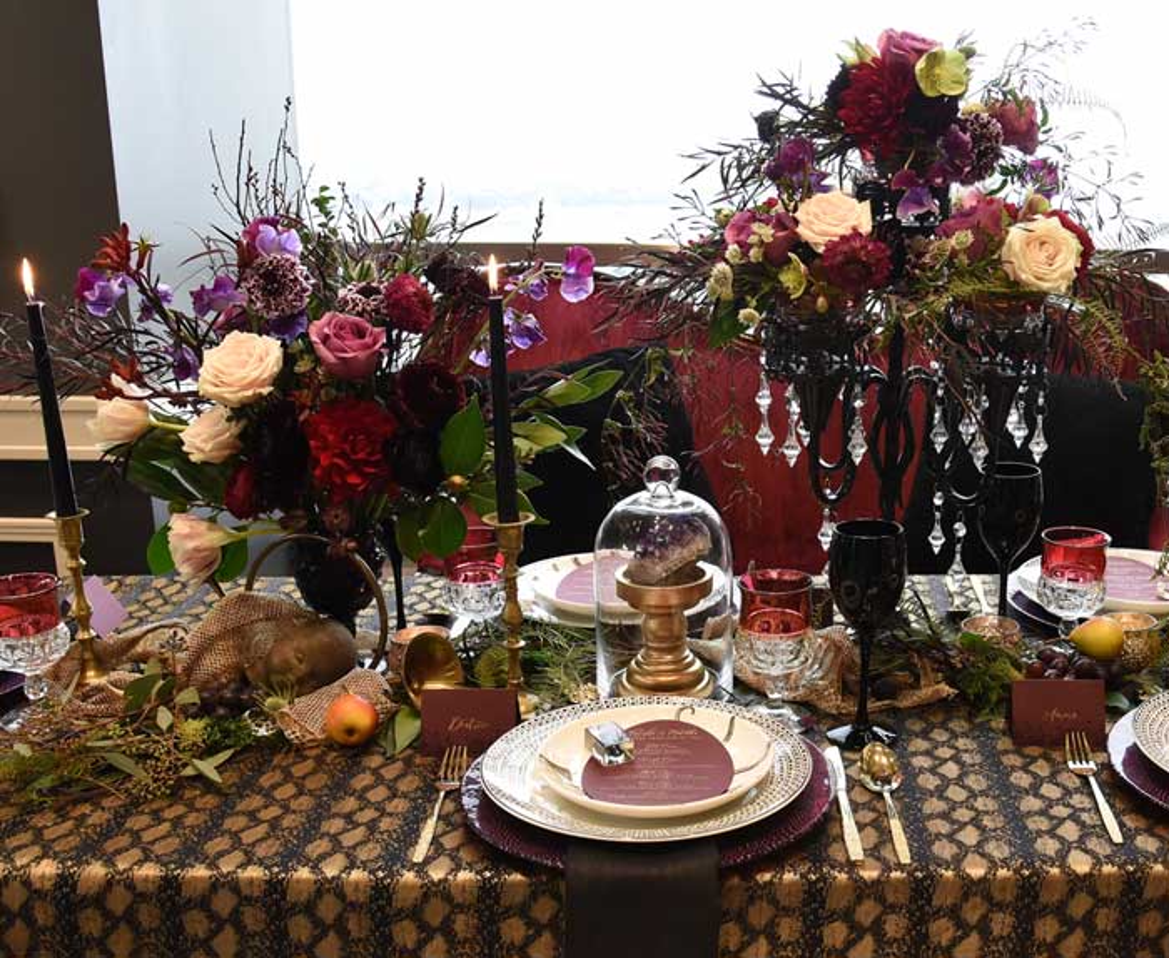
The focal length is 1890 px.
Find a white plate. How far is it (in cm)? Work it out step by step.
Position in the image: (576, 820)
Edge pixels: (483, 780), (810, 776)
Size in the image = sqrt((810 - 483)**2 + (780 - 776)**2) = 327 px
Real size ~ 28.1 cm
Depth = focal length * real size / size in the image = 1890 * 28.1 / 327 = 162.4 cm
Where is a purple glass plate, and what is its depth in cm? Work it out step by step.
Position in the image: (727, 845)
Edge pixels: (473, 828), (820, 818)
Size in the image = sqrt((820 - 473)**2 + (828 - 818)**2) = 347 px
Real size ~ 29.2 cm
Depth = focal length * real size / size in the image = 1890 * 29.2 / 347 = 159.0 cm
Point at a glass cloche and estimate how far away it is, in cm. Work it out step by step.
Position in the image: (663, 593)
Edge pixels: (662, 456), (665, 693)
Size in the image = sqrt((665 - 662)**2 + (693 - 456)**2) = 237 px
Real size ~ 23.7 cm
Depth = focal length * real size / size in the image = 1890 * 23.7 / 237 = 189.0 cm
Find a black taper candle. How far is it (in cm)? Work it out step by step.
Position in the image: (501, 404)
Edge pixels: (491, 257), (508, 521)
Size in the image = sqrt((508 - 491)**2 + (521 - 257)**2) = 265 px
Real size ~ 24.2 cm
Depth = focal length * real size / size in the image = 1890 * 24.2 / 265 = 172.6 cm
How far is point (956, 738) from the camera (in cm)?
176.9
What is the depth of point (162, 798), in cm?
168.8
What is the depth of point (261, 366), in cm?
177.7
